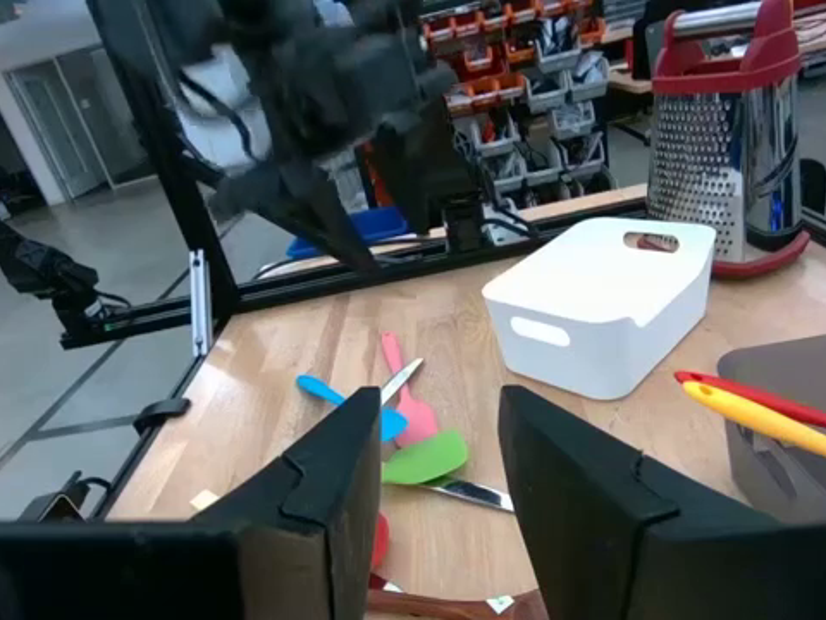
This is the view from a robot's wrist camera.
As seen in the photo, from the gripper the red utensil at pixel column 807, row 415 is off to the right.
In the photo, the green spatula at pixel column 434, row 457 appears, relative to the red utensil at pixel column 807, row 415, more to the left.
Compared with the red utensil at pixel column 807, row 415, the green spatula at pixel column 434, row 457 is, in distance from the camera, farther.
